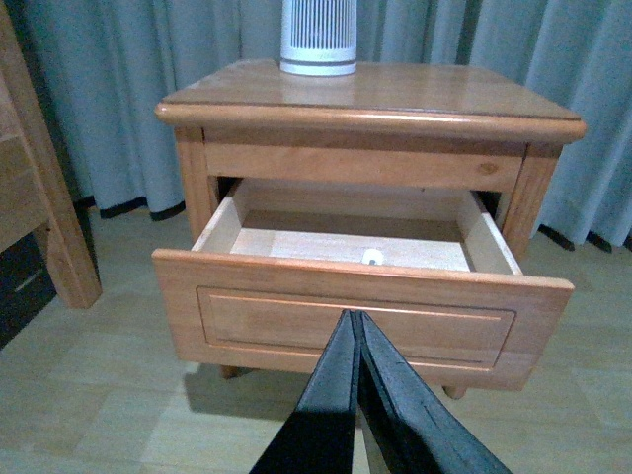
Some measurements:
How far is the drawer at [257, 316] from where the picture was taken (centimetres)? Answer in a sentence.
The distance between the lens and the drawer at [257, 316] is 38.2 centimetres.
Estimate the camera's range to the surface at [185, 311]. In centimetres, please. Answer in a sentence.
In this image, the depth of the surface at [185, 311] is roughly 38.8 centimetres.
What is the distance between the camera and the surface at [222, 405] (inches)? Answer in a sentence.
The surface at [222, 405] sits 26.2 inches from the camera.
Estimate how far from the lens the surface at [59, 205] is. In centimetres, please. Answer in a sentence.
The surface at [59, 205] has a depth from the camera of 75.8 centimetres.
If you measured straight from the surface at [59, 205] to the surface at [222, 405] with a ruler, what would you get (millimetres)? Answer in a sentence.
The surface at [222, 405] lies at a distance from the surface at [59, 205] of about 494 millimetres.
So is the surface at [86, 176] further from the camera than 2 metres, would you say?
no
